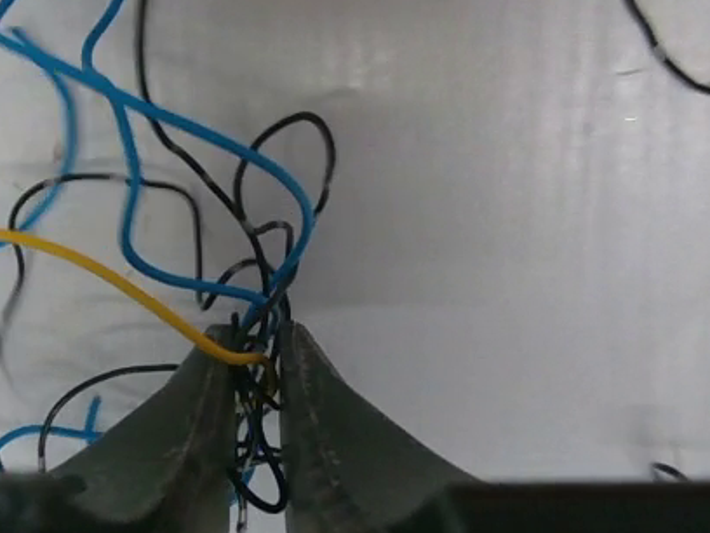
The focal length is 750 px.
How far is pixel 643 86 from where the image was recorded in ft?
0.469

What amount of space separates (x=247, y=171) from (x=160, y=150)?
19mm

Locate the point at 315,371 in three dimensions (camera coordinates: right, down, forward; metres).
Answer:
(-0.006, 0.016, 0.113)

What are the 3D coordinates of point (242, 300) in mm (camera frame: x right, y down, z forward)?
(-25, 7, 161)

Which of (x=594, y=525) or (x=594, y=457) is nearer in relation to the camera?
(x=594, y=525)

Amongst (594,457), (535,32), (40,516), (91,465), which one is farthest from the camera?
(594,457)

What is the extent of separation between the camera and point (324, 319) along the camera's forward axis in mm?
161

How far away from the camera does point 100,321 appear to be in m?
0.167

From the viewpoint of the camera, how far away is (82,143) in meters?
0.156

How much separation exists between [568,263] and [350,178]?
46 millimetres

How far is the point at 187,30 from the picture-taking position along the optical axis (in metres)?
0.148

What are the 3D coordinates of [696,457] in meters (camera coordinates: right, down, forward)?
(0.068, 0.038, 0.160)

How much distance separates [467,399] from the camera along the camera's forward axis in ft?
0.533

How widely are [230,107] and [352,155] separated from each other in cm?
2.7

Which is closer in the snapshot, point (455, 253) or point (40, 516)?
point (40, 516)

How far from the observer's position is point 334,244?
156 millimetres

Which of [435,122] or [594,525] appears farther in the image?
[435,122]

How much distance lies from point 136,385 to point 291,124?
70 mm

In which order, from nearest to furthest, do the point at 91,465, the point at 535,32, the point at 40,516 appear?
the point at 40,516, the point at 91,465, the point at 535,32

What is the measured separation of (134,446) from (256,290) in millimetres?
78

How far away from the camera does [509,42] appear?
0.143m

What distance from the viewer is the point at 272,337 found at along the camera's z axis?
150 mm
